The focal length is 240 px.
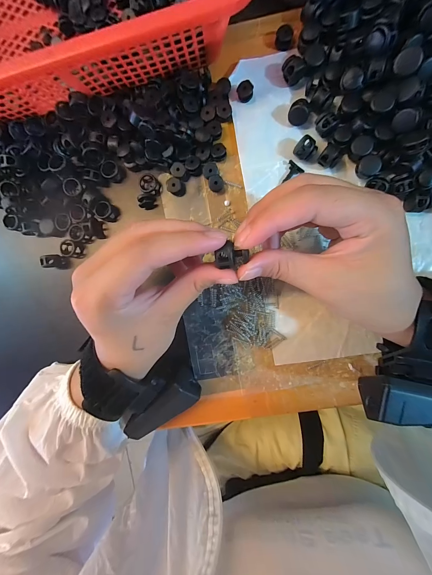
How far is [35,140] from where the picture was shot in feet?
0.700

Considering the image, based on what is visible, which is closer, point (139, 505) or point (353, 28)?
point (353, 28)

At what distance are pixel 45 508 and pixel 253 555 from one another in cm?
17.0

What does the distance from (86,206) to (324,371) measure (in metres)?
0.267

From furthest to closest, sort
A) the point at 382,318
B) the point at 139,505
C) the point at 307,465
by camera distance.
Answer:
the point at 307,465 → the point at 139,505 → the point at 382,318

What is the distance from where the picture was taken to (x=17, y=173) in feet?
0.722

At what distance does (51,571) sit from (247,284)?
0.919 feet

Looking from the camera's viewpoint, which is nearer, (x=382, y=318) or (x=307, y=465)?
(x=382, y=318)

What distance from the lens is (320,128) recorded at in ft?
0.655

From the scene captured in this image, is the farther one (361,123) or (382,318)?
(361,123)

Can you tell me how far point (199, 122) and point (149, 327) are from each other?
182mm

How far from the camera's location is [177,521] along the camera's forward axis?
8.82 inches

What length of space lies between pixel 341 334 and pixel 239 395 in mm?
110

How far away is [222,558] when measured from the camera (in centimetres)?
18.1

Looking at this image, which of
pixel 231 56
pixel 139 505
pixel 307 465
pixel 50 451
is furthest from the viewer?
pixel 307 465

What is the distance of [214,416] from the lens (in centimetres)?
23.9

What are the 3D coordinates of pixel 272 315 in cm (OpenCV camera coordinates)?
(5.2, 2.6, 22.2)

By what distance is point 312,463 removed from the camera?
31.0 cm

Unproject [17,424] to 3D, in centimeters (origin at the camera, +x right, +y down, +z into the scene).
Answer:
(-16.1, 11.2, 19.6)

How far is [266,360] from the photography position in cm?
22.7

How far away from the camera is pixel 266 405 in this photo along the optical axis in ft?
0.748

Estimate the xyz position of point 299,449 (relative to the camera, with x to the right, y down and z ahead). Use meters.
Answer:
(0.106, 0.206, 0.306)

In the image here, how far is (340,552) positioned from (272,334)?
160 mm
